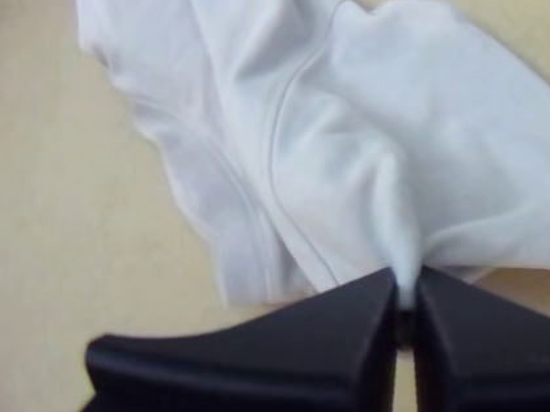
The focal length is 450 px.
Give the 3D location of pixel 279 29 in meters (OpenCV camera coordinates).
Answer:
(-0.001, -0.066, 0.162)

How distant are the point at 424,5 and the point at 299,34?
51 millimetres

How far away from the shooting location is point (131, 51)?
0.196m

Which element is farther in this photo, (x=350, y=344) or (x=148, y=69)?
(x=148, y=69)

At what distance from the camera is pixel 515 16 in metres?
0.175

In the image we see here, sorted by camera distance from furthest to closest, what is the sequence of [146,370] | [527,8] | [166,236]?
[166,236] > [527,8] > [146,370]

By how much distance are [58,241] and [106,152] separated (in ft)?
0.238

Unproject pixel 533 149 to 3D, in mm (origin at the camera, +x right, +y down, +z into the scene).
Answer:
(85, -18, 131)

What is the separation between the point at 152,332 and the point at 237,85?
151 mm

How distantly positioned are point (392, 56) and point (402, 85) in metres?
0.012

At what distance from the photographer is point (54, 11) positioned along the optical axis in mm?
301

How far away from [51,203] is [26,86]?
0.098 meters

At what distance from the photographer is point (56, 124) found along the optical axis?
28.4 centimetres

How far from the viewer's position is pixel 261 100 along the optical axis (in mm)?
162

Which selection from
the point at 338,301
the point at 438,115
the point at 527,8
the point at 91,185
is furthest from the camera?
the point at 91,185

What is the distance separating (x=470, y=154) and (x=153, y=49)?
142 millimetres

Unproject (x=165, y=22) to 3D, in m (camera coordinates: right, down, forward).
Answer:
(-0.053, -0.079, 0.187)

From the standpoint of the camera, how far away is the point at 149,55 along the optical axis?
191 mm

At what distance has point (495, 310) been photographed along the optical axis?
63mm

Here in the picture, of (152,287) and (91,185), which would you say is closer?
(152,287)

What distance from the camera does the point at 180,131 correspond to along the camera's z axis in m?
0.186

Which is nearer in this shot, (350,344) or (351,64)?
(350,344)

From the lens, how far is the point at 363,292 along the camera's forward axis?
8.2 cm
